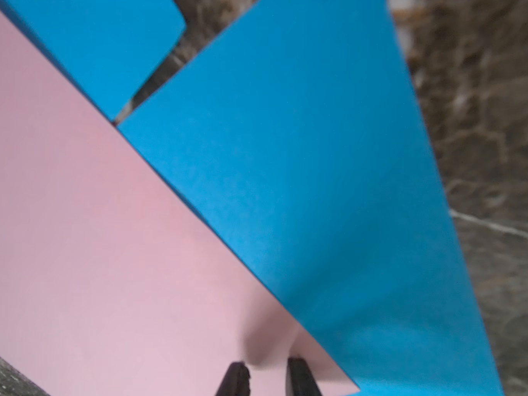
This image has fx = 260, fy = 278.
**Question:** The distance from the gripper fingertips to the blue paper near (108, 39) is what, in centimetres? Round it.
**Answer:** Approx. 10 centimetres

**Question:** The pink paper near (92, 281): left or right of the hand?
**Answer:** Left

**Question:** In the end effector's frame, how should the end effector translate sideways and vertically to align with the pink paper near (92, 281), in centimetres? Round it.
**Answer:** Left by 7 centimetres, then up by 3 centimetres

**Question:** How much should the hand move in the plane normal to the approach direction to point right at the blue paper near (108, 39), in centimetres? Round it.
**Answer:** Left by 4 centimetres, then up by 10 centimetres

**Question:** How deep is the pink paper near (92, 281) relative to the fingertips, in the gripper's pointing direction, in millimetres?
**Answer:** Approx. 16 millimetres

